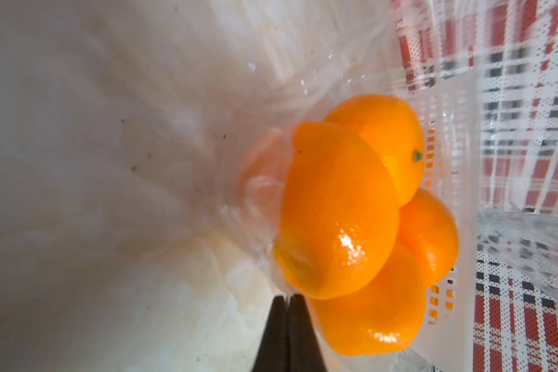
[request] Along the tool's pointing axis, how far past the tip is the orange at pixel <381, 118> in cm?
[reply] 7.7
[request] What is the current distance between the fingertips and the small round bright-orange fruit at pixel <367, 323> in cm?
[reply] 5.7
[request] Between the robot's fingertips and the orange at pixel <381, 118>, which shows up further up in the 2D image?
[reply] the orange at pixel <381, 118>
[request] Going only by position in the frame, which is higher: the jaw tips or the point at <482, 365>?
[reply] the jaw tips
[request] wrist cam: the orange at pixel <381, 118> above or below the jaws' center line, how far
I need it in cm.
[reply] up by 5.1
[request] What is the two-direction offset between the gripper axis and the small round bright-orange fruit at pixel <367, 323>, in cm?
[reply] right by 4.2; down by 3.4
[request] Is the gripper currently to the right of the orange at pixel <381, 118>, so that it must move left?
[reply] no
